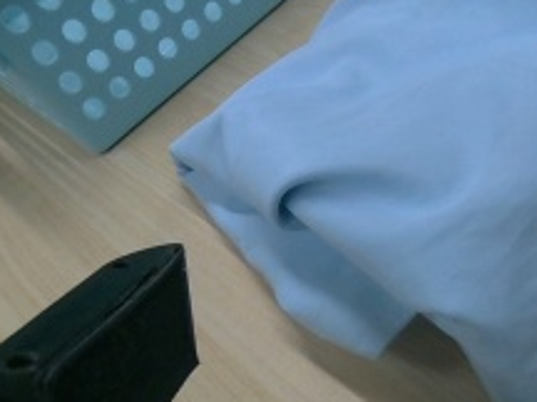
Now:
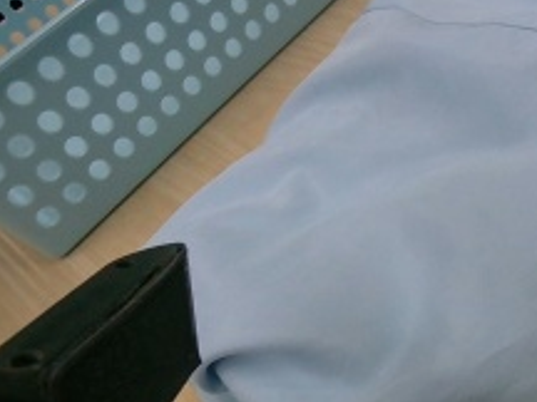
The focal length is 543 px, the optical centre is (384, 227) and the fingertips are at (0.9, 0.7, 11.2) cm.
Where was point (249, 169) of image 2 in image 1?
[299, 59]
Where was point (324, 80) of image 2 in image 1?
out of view
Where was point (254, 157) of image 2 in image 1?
[300, 54]
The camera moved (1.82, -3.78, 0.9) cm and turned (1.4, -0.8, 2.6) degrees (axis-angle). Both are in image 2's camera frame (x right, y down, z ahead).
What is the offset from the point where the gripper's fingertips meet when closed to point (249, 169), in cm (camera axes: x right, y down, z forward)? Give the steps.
In image 1: (299, 59)
Lens distortion: small
Without the rotation = (299, 59) rotated by (-1.4, 0.8, -2.6) degrees = (300, 78)
Parallax in y = 78 - 169 = -91 px
Pixels from centre = 78 - 227 = -149 px
Depth = (focal length · move down - pixels from centre · move ahead) / parallax = (543 · (-3.78) - (-149) · 0.9) / (-91) = (-2052.54 - (-134.1)) / (-91) = -1918.44 / (-91) = 21.1 cm
Right of the camera = (x - centre x) · depth / focal length = (249 - 384) · 21.1 / 543 = -5.2 cm
Down from the camera = (y - centre y) · depth / focal length = (169 - 227) · 21.1 / 543 = -2.3 cm
From the fingertips = (right, down, depth) - fingertips = (-5.2, -2.3, 21.1) - (0.9, 0.7, 11.2) = (-6.1, -3.0, 9.9) cm
If I closed now, would that point be between the fingertips? no
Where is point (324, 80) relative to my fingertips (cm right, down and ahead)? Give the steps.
In image 1: out of view, so can't triangulate
Depth by eye ≈ 22.2 cm
Right of the camera = (x - centre x) · depth / focal length = (324 - 384) · 22.2 / 543 = -2.5 cm
Down from the camera = (y - centre y) · depth / focal length = (80 - 227) · 22.2 / 543 = -6.0 cm
From the fingertips = (right, down, depth) - fingertips = (-2.5, -6.0, 22.2) - (0.9, 0.7, 11.2) = (-3.4, -6.7, 11.0) cm
If I closed now, would that point be between the fingertips? no
